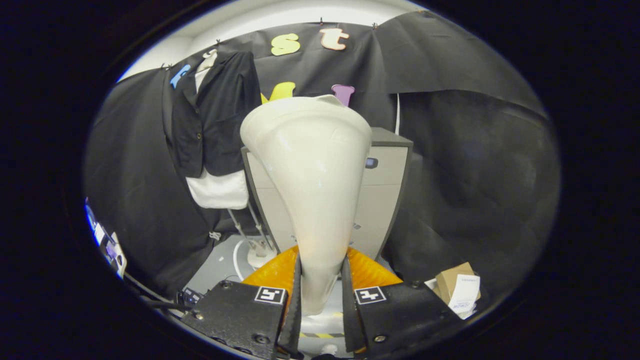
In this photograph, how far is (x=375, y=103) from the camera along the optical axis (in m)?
0.893

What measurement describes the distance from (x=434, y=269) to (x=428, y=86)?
1.054 m

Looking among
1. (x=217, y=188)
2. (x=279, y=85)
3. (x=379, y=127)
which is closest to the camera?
(x=217, y=188)

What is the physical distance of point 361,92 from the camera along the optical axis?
869 millimetres

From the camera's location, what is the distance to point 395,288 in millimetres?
61

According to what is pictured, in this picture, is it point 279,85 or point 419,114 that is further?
point 279,85

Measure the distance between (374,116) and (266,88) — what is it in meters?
0.721

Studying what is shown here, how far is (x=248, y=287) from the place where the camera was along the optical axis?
61 mm

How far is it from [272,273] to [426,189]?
86.3 centimetres

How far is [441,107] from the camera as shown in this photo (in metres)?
0.482

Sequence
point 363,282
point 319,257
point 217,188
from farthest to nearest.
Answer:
point 217,188 > point 319,257 > point 363,282

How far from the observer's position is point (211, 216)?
0.924m

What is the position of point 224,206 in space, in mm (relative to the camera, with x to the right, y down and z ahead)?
(-447, 125, 615)

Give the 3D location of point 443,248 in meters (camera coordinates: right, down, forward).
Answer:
(0.601, 0.384, 0.571)

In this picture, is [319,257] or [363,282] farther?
[319,257]

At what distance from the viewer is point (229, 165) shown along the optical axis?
1.751 feet

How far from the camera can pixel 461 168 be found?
0.473 m

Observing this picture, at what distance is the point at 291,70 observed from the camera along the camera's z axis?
2.435ft

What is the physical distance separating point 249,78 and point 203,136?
12.16 inches

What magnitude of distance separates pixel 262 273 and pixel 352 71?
1153 millimetres

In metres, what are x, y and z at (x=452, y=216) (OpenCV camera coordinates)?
(0.583, 0.177, 0.544)

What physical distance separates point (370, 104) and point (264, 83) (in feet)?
2.282

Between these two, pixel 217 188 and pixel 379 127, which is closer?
pixel 217 188
